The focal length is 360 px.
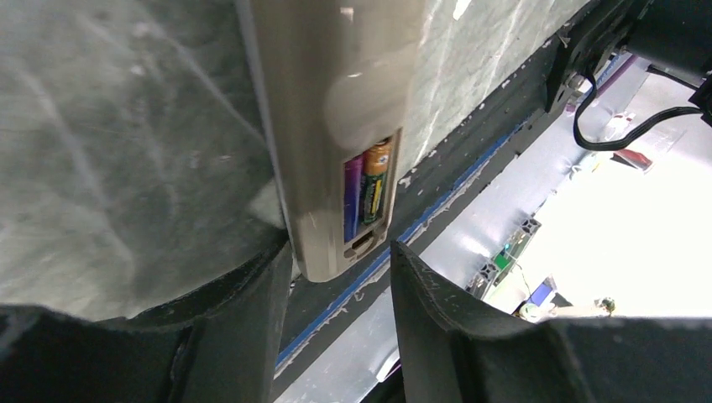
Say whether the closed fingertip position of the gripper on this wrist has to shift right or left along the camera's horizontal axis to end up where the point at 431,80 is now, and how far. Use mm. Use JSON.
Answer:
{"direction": "right", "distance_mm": 38}

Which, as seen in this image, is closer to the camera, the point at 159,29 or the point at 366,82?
the point at 159,29

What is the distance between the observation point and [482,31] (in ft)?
0.507

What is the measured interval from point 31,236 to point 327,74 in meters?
0.075

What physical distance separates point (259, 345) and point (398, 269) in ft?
0.157

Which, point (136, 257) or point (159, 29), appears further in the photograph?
point (136, 257)

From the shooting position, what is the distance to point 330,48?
0.082 meters

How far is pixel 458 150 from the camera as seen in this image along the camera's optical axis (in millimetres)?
218

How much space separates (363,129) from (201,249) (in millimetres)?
66

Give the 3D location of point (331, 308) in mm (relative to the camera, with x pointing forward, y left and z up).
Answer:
(230, 15, -67)

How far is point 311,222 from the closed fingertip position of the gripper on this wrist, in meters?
0.027

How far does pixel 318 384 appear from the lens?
1.094ft

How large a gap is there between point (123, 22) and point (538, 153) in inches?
15.31

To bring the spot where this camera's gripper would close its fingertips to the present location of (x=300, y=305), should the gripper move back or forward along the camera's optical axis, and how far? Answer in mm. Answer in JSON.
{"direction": "forward", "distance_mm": 50}

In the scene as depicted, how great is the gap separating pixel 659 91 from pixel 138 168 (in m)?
0.863

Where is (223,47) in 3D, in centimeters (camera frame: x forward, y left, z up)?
(8.2, 3.0, 3.6)

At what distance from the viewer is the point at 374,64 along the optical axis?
9.3 centimetres

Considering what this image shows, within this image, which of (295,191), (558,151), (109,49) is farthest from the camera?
(558,151)

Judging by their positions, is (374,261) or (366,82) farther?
(374,261)

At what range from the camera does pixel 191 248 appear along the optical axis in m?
0.115

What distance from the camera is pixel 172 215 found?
10.2cm

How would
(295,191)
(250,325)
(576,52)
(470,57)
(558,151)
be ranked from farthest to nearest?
(558,151) > (576,52) > (470,57) > (295,191) > (250,325)

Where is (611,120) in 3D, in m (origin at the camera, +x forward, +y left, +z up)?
(0.616, -0.441, 0.143)

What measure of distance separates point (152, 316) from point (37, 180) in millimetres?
36

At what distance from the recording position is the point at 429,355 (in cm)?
7.2

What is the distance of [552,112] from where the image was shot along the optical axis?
28.3cm

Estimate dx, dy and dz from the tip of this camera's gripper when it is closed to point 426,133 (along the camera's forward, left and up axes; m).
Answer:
(0.028, -0.041, 0.052)
